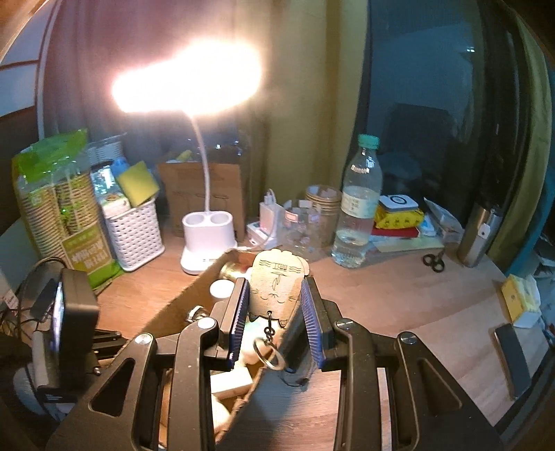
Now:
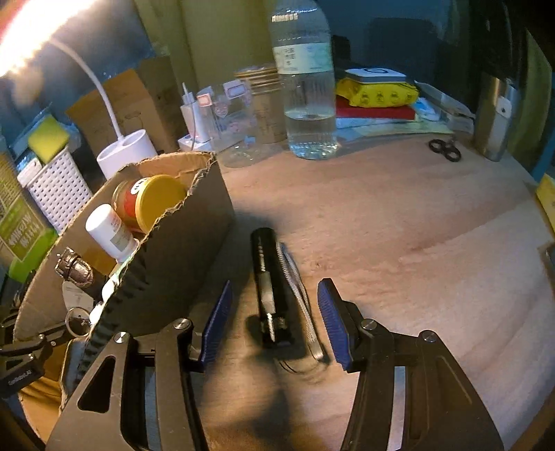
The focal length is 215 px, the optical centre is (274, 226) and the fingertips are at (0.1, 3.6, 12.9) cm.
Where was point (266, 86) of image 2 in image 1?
[328, 211]
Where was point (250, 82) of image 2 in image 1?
[320, 207]
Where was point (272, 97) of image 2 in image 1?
[329, 219]
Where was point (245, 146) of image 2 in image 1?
[301, 246]
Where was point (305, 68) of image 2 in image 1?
[361, 215]
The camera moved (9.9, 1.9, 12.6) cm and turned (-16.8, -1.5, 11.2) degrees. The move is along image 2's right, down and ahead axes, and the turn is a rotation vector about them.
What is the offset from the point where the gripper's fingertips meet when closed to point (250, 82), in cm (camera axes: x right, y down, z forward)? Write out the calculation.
Match in image 1: (320, 207)
Lens distortion: too large to triangulate
Depth by eye ~ 21.5 cm
Right of the camera ~ -2.9 cm
Down from the camera ~ -17.4 cm
From the fingertips = (right, down, depth) - fingertips = (-2.9, -17.4, 21.5) - (0.1, 3.6, 12.9) = (-3.0, -21.0, 8.6) cm
Between the fingers? no
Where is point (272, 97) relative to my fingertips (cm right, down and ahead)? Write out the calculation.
Match in image 1: (329, 219)
Lens distortion: large, but it mostly cancels out here
Corrected for the turn = (329, 219) rotated by (16.8, 1.5, -11.2) degrees = (330, 141)
Parallax in x = 330 - 272 = 58 px
Pixels from centre = 330 - 274 = 56 px
Depth = (focal length * move right - pixels from centre * move ahead) / parallax = (215 * 9.9 - 56 * 12.6) / 58 = (2128.5 - 705.6) / 58 = 1422.9 / 58 = 24.5 cm
Right of the camera ~ -0.2 cm
Down from the camera ~ -17.0 cm
From the fingertips = (right, down, depth) - fingertips = (-0.2, -17.0, 24.5) - (0.1, 3.6, 12.9) = (-0.3, -20.6, 11.6) cm
Between the fingers? no
